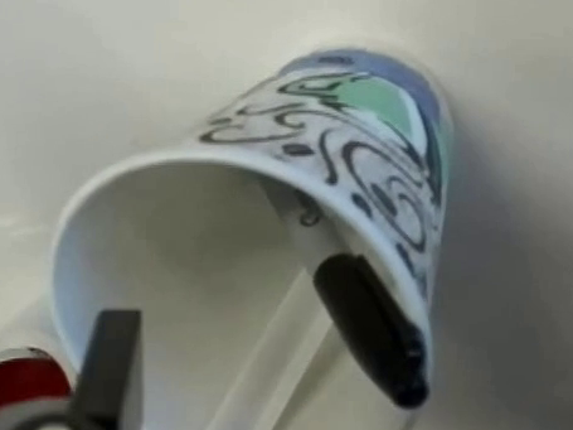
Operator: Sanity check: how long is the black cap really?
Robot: 36 mm
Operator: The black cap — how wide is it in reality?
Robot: 13 mm
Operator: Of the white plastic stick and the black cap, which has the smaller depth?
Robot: The black cap
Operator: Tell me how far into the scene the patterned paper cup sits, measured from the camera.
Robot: 201 mm
